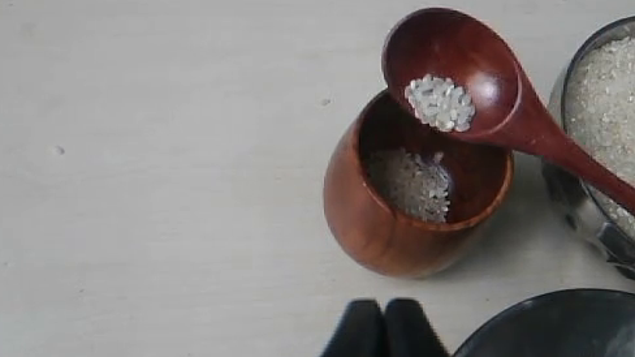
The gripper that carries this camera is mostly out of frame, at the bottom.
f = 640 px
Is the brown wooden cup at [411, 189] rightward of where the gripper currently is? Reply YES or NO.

YES

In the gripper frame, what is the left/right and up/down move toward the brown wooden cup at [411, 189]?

right: 1.5 cm, then down: 3.9 cm

